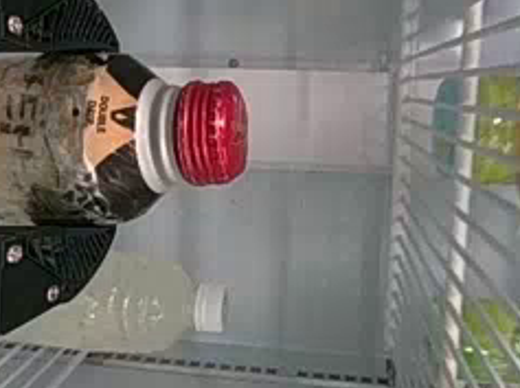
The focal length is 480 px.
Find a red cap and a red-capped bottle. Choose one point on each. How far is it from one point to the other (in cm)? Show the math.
Red cap: at (211, 139), depth ≈ 13.2 cm
Red-capped bottle: at (53, 139), depth ≈ 13.2 cm
Offset across the image ≈ 4.4 cm
Depth offset = 13.2 - 13.2 = 0.0 cm
Straight-line distance = √(offset across the image² + depth offset²) = √(4.4² + 0.0²) = 4.4 cm
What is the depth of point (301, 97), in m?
0.420
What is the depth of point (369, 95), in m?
0.412
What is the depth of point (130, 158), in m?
0.134
